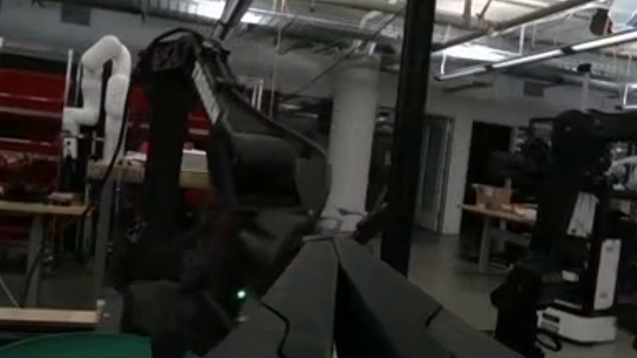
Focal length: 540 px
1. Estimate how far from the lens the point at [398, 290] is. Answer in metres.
0.080 m
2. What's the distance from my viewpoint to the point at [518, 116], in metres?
5.324 m
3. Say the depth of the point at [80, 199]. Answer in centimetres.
279.8 cm
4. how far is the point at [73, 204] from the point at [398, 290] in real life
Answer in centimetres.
295.4 cm
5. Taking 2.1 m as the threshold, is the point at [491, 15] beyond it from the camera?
yes
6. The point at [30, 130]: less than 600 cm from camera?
yes
